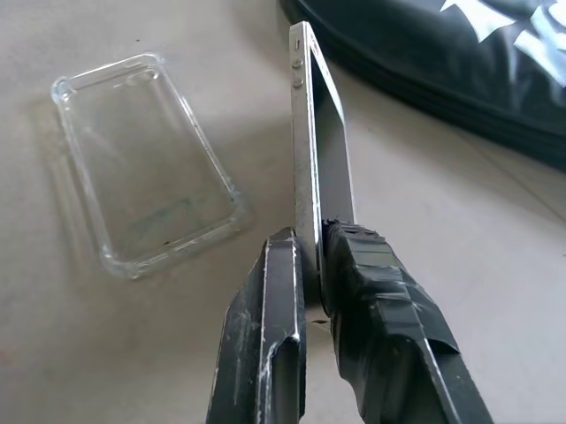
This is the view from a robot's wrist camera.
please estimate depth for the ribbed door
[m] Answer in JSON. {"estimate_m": null}
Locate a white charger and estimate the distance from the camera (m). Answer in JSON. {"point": null, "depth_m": null}
